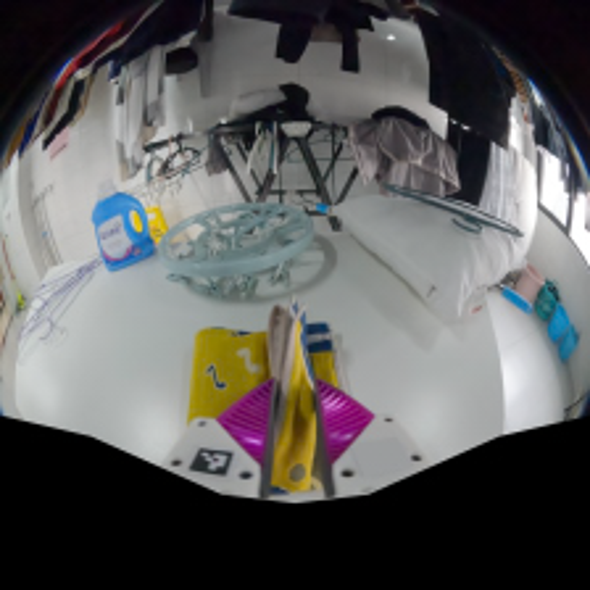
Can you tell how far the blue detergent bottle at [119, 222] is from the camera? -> 0.400 m
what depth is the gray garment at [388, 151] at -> 0.770 m
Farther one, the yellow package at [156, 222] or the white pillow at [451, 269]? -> the yellow package
